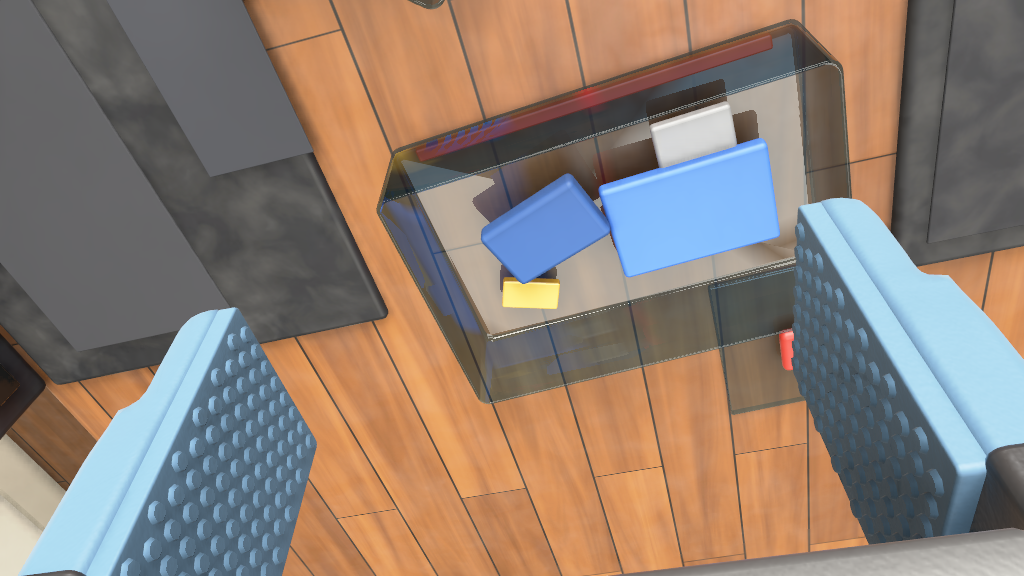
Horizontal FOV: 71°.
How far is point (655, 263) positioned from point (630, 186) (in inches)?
3.09

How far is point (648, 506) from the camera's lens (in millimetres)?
863

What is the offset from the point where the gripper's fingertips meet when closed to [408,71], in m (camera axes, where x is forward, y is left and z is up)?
(0.402, 0.079, 0.170)

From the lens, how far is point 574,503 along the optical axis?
33.82 inches

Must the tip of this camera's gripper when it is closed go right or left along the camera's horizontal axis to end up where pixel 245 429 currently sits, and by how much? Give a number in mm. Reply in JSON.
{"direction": "left", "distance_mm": 48}

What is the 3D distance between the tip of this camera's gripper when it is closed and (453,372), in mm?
602

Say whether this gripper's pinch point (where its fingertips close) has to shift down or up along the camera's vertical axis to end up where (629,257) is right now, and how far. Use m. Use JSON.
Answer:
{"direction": "up", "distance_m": 0.035}

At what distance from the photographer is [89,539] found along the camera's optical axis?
8.9cm

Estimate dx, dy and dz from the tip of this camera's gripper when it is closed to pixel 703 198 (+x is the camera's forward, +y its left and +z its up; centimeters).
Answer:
(43.0, -14.7, 7.9)

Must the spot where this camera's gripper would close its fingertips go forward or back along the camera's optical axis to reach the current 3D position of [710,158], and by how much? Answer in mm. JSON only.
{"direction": "forward", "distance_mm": 412}

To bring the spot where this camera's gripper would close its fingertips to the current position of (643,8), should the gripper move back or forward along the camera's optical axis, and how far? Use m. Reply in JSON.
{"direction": "forward", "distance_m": 0.374}

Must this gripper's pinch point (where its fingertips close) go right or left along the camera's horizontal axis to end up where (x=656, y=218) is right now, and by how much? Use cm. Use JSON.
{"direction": "right", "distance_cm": 11.3}

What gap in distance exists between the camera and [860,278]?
97mm

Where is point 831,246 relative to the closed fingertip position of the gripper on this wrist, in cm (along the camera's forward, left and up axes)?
(-2.7, -4.4, 1.5)

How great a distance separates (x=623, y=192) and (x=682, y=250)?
7.7 centimetres

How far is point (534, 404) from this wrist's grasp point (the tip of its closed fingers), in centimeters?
63.3

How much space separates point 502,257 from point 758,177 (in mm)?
208

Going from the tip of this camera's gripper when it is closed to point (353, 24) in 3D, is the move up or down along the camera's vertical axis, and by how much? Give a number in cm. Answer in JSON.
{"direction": "up", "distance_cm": 19.7}

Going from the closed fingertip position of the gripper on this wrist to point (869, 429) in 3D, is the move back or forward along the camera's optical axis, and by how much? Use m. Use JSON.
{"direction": "back", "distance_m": 0.034}

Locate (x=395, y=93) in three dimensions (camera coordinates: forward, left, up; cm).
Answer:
(54.4, 8.8, 14.7)
